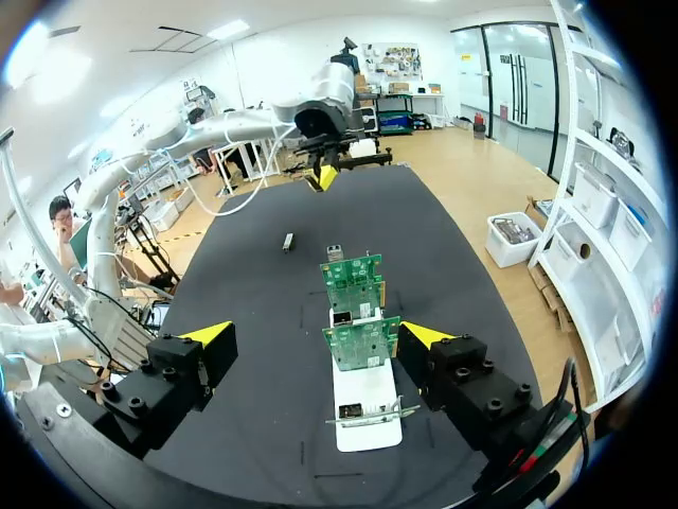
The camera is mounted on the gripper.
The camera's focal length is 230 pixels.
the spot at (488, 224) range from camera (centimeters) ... 115.2
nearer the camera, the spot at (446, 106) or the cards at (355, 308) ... cards at (355, 308)
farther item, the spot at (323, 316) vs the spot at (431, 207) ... spot at (431, 207)
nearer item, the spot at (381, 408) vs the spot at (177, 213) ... spot at (381, 408)
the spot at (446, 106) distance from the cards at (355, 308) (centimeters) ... 434.2
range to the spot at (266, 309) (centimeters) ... 38.6
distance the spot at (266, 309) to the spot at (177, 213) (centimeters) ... 312.4
